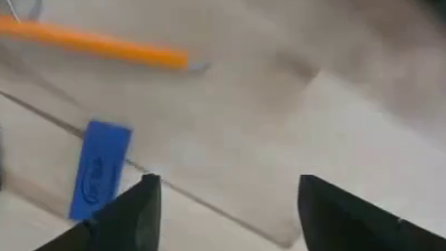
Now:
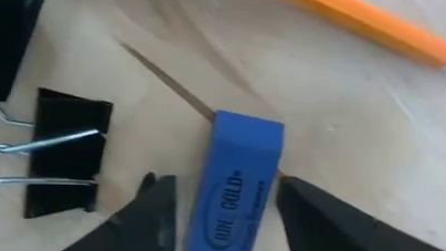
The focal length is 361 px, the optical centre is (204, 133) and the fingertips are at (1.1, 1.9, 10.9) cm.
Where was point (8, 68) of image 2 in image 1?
out of view
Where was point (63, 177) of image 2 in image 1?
out of view
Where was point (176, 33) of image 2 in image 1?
[24, 78]
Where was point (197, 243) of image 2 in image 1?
[79, 202]
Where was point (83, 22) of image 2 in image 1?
out of view
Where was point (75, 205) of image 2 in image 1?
out of view
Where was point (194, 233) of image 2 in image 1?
[77, 197]
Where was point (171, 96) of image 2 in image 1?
[30, 115]
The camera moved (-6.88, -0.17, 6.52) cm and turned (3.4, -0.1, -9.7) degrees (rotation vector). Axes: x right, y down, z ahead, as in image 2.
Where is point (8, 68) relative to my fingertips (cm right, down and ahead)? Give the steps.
In image 1: out of view, so can't triangulate
Depth ≈ 9.1 cm
Right of the camera = (x - centre x) * depth / focal length = (8 - 204) * 9.1 / 361 = -4.9 cm
Down from the camera = (y - centre y) * depth / focal length = (68 - 133) * 9.1 / 361 = -1.6 cm
From the fingertips = (right, down, depth) - fingertips = (-4.9, -1.6, 9.1) - (1.1, 1.9, 10.9) = (-6.0, -3.5, -1.8) cm
Between the fingers? no
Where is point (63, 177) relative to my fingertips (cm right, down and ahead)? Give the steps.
In image 1: out of view, so can't triangulate
Depth ≈ 10.0 cm
Right of the camera = (x - centre x) * depth / focal length = (63 - 204) * 10.0 / 361 = -3.9 cm
Down from the camera = (y - centre y) * depth / focal length = (177 - 133) * 10.0 / 361 = 1.2 cm
From the fingertips = (right, down, depth) - fingertips = (-3.9, 1.2, 10.0) - (1.1, 1.9, 10.9) = (-5.0, -0.7, -0.9) cm
Between the fingers? maybe
